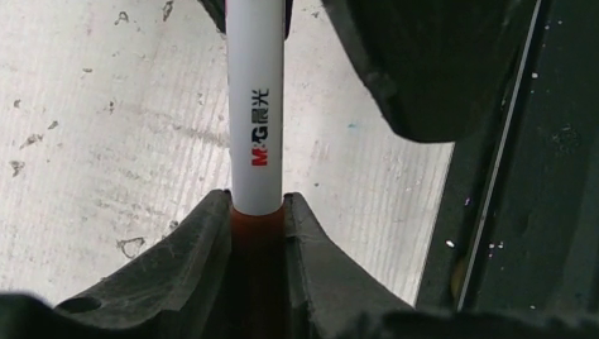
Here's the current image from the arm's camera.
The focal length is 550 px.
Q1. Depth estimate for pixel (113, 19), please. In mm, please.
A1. 273mm

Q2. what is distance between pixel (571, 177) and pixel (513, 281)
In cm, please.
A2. 5.9cm

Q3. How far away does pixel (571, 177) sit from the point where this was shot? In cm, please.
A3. 27.6cm

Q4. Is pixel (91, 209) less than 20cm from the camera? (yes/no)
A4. No

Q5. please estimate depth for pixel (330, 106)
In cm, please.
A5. 27.4cm

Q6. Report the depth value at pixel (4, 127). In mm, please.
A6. 276mm

